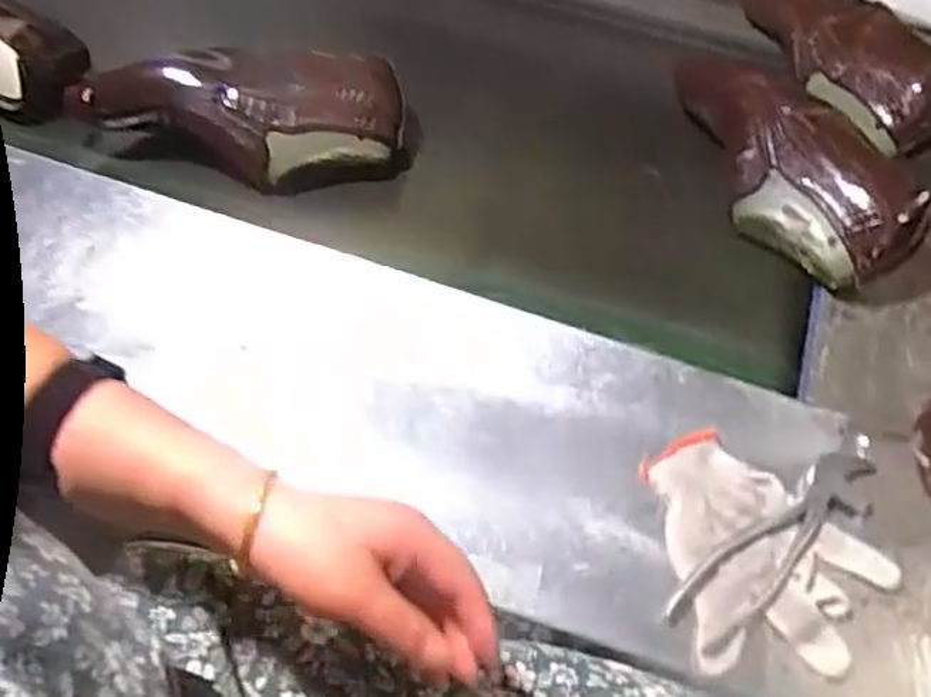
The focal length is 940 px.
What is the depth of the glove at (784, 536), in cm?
64.3
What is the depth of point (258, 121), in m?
0.755
